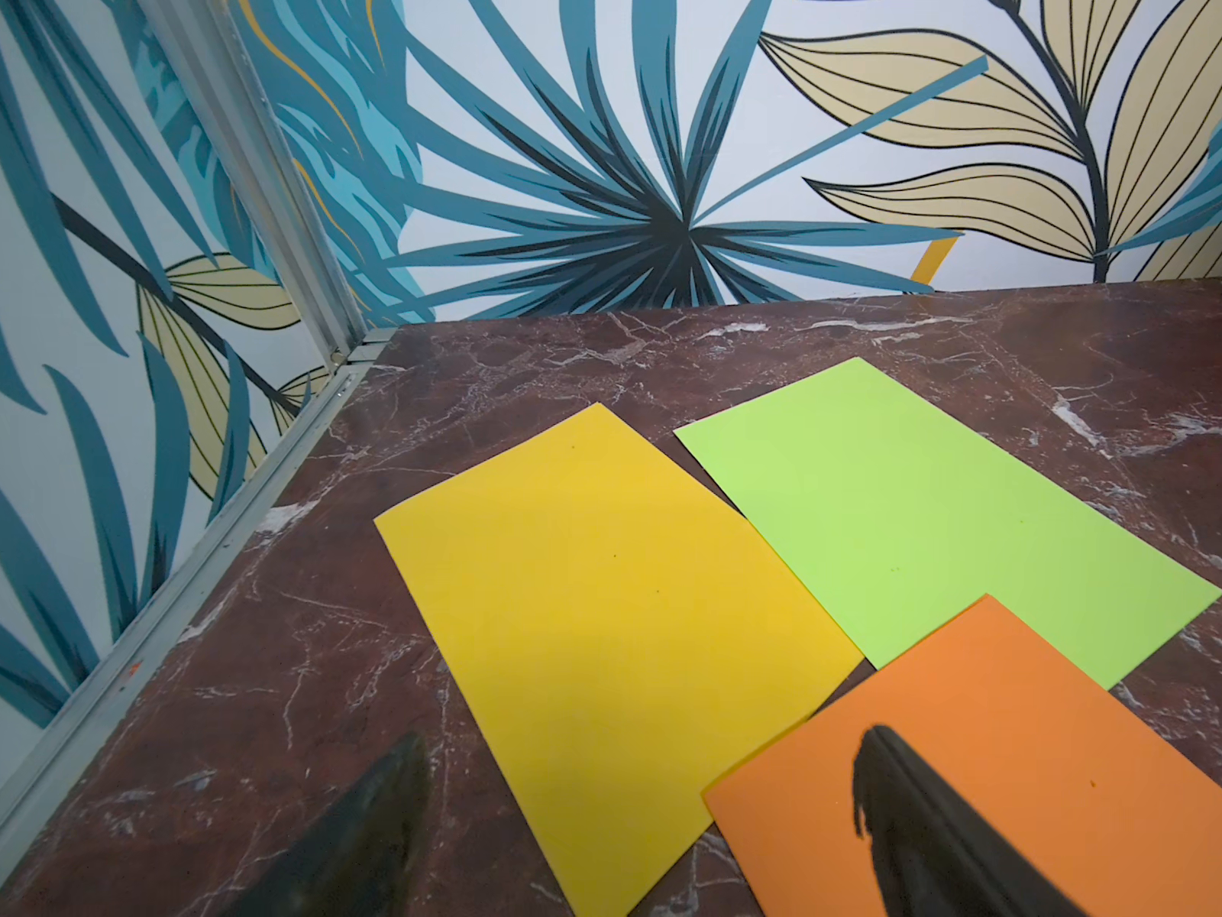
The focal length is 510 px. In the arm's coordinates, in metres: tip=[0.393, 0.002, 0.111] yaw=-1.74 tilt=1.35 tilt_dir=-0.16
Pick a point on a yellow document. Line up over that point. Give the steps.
Yellow document: pixel (638, 644)
Where the gripper would land: (655, 897)
Error right in the image ≈ -0.007 m
Error up in the image ≈ 0.080 m
Image right, in the arm's axes = (cos(yaw), sin(yaw)) = (cos(-1.74), sin(-1.74)) = (-0.168, -0.986)
Image up, in the arm's axes = (-sin(yaw), cos(yaw)) = (0.986, -0.168)
Move = error right · image right + error up · image up = -0.007 · (-0.168, -0.986) + 0.080 · (0.986, -0.168) = (0.080, -0.007) m
Goal = tip + move = (0.393, 0.002) + (0.080, -0.007) = (0.473, -0.005) m
Length of the move = √(0.080² + (-0.007)²) = 0.080 m
Already lined up (within 0.02 m)? 0.080 ≥ 0.02, so no
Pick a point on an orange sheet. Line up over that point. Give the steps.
Orange sheet: pixel (1126, 826)
Where the gripper would land: (655, 897)
Error right in the image ≈ 0.151 m
Error up in the image ≈ 0.015 m
Image right, in the arm's axes = (cos(yaw), sin(yaw)) = (cos(-1.74), sin(-1.74)) = (-0.168, -0.986)
Image up, in the arm's axes = (-sin(yaw), cos(yaw)) = (0.986, -0.168)
Move = error right · image right + error up · image up = 0.151 · (-0.168, -0.986) + 0.015 · (0.986, -0.168) = (-0.011, -0.151) m
Goal = tip + move = (0.393, 0.002) + (-0.011, -0.151) = (0.382, -0.149) m
Length of the move = √((-0.011)² + (-0.151)²) = 0.151 m
Already lined up (within 0.02 m)? 0.151 ≥ 0.02, so no
